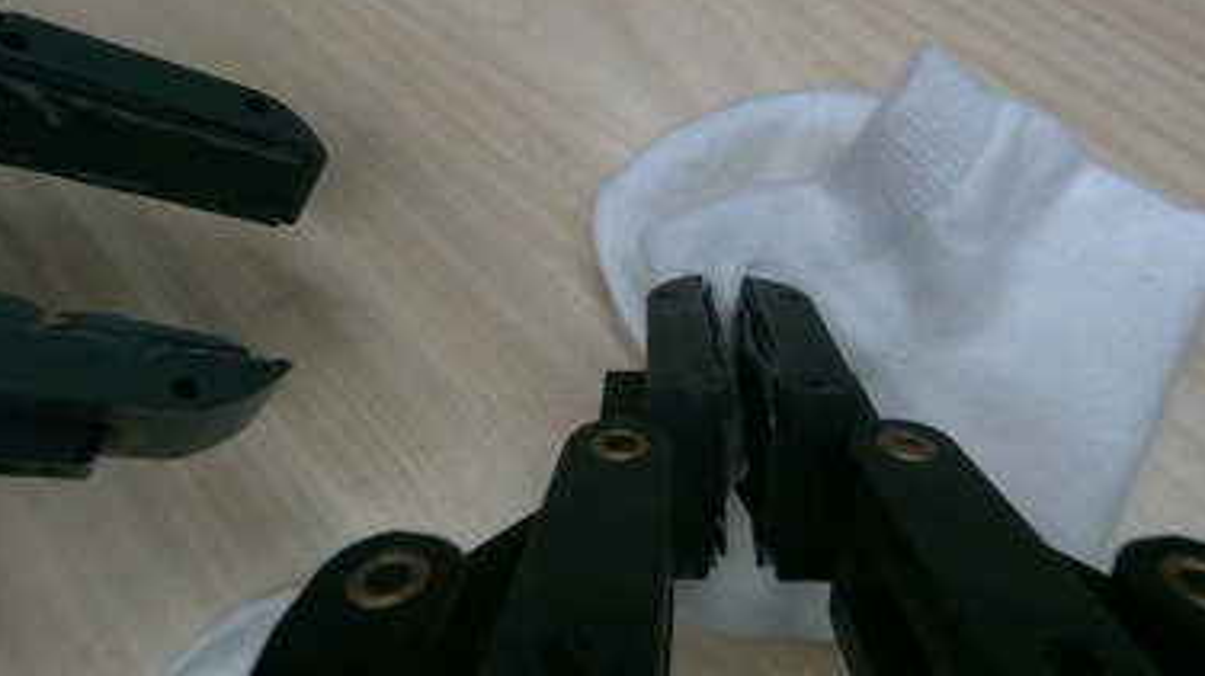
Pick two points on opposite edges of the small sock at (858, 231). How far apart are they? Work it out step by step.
Physical size ≈ 9.1 cm
Edge pixels: (663, 135), (1169, 384)
Size in the image = √((1169 − 663)² + (384 − 135)²) = 564 px
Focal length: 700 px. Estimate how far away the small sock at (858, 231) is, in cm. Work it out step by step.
Depth = focal length × physical size ÷ size in the image = 700 × 9.1 ÷ 564 = 11.3 cm
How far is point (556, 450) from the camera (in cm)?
12.1
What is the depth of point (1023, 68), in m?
0.144
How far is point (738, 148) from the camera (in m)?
0.113
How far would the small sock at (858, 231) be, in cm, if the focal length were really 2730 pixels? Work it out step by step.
Depth = focal length × physical size ÷ size in the image = 2730 × 9.1 ÷ 564 = 44.0 cm
